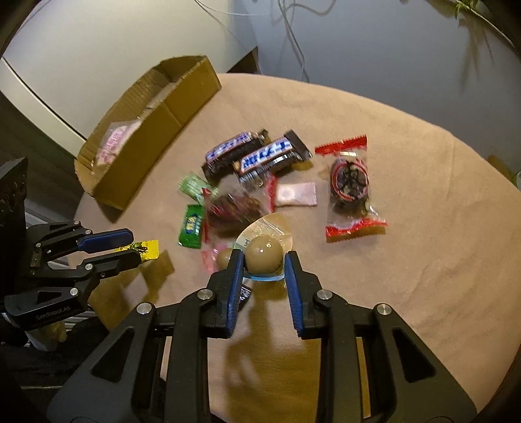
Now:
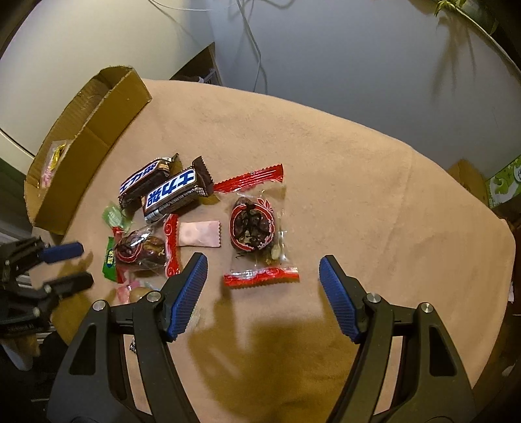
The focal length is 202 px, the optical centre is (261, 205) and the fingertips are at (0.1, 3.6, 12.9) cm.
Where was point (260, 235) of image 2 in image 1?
[358, 187]
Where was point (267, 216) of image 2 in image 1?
[363, 171]
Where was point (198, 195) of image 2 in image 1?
[294, 160]
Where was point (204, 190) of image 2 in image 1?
[300, 155]
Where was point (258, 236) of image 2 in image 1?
[357, 187]
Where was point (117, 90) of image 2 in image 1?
[194, 73]
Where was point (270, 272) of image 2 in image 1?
[364, 222]
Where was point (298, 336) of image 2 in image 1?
[387, 285]
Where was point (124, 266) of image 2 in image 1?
[215, 226]
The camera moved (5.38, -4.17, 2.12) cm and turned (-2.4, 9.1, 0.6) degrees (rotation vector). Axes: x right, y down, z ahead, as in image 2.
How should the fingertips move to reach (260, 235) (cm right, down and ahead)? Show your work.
Match in image 1: (358, 187)
Lens distortion: too large to triangulate
Depth by eye ≈ 13.4 cm
Right of the camera = (x - centre x) * depth / focal length = (260 - 261) * 13.4 / 202 = -0.1 cm
Down from the camera = (y - centre y) * depth / focal length = (235 - 205) * 13.4 / 202 = 2.0 cm
From the fingertips = (right, down, depth) - fingertips = (-0.1, 2.0, 13.4) - (0.1, 3.6, 12.9) = (-0.2, -1.6, 0.5) cm
Is that point where the fingertips would close? maybe
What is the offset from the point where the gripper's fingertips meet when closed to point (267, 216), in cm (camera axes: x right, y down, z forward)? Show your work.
Match in image 1: (363, 171)
Lens distortion: too large to triangulate
Depth by eye ≈ 13.4 cm
Right of the camera = (x - centre x) * depth / focal length = (267 - 261) * 13.4 / 202 = 0.4 cm
Down from the camera = (y - centre y) * depth / focal length = (216 - 205) * 13.4 / 202 = 0.7 cm
From the fingertips = (right, down, depth) - fingertips = (0.4, 0.7, 13.4) - (0.1, 3.6, 12.9) = (0.3, -2.9, 0.5) cm
Is that point where the fingertips would close? no
